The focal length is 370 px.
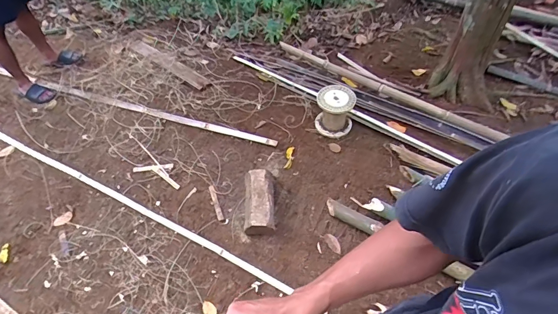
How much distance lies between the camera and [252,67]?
2.295m

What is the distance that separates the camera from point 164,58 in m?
2.366

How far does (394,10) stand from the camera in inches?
88.72

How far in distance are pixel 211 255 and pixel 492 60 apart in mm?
1701

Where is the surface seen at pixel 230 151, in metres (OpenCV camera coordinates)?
(-0.255, -0.030, 1.911)

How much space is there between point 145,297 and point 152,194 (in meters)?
0.485

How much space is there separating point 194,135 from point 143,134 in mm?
283

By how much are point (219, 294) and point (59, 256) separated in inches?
29.25

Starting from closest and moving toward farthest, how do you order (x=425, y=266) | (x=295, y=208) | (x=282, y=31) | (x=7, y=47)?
(x=425, y=266), (x=295, y=208), (x=7, y=47), (x=282, y=31)

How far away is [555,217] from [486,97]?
1.816 m

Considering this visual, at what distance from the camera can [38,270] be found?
1.578 m

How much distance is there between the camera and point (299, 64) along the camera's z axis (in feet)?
7.319

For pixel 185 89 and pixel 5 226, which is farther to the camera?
pixel 185 89

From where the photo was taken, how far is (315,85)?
2.062 meters

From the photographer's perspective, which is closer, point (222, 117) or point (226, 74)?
point (222, 117)

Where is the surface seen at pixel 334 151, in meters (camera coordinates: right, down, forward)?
(0.278, -0.026, 1.835)

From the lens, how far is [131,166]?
188.2cm

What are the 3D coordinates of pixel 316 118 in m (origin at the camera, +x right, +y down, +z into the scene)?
(0.199, -0.205, 1.921)

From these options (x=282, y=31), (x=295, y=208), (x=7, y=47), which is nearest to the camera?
(x=295, y=208)

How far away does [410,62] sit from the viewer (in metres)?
2.096

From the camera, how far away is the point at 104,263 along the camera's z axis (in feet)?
5.212

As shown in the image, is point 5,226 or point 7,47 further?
point 7,47

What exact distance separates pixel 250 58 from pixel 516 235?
7.393 feet
